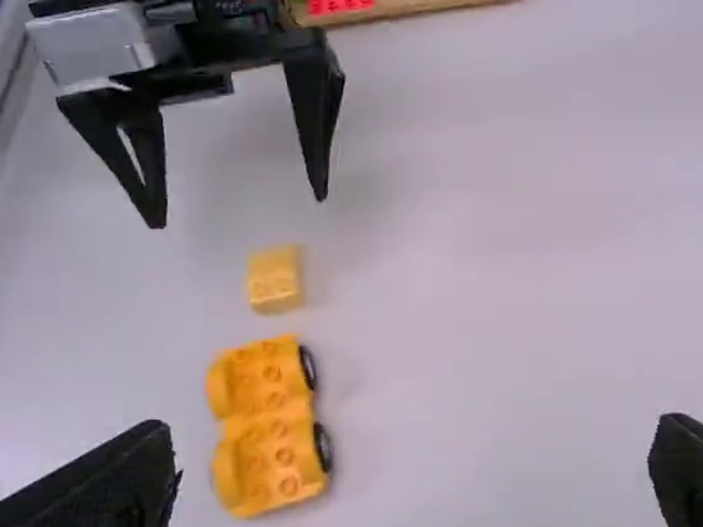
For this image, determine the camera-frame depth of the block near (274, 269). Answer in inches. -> 13.0
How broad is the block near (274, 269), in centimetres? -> 3.4
